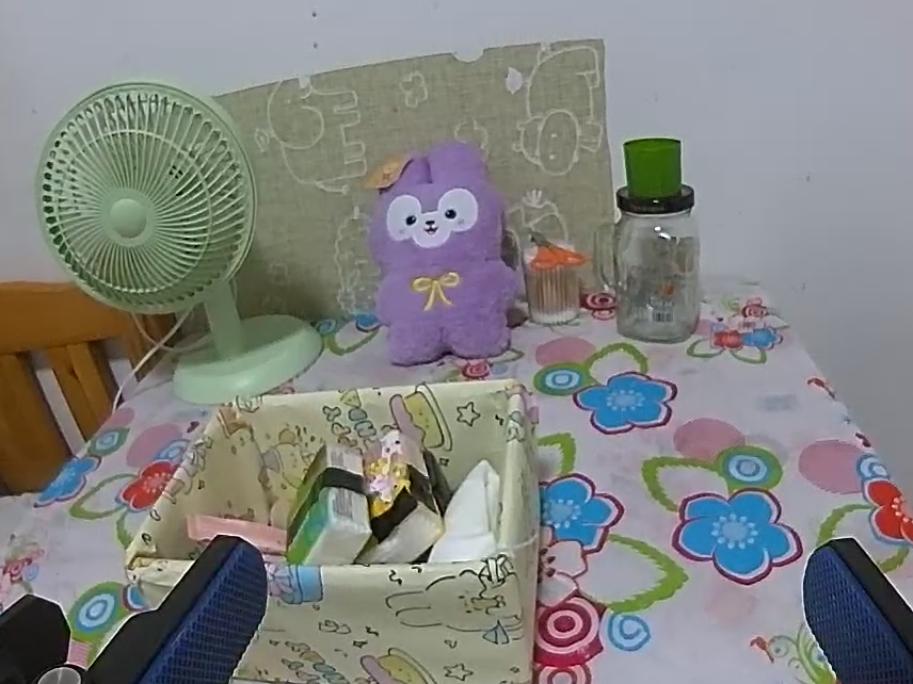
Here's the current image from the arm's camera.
Answer right or left: where is the green lid relative to the purple plush toy in the photo? Right
The yellow cartoon-print fabric box @ (339, 624) needs to end up where the green lid @ (654, 158) is; how far left/right, up/down and forward/back should it go by the camera's axes? Right by 0.194 m, up by 0.297 m and forward by 0.272 m
Can you tell whether the purple plush toy is farther from the camera or closer to it than the yellow cartoon-print fabric box @ (339, 624)? Farther
Does the width of the purple plush toy fall short of 0.057 m? No
The purple plush toy won't move. To reach it, does the yellow cartoon-print fabric box @ (339, 624) go up or down in the image? Up
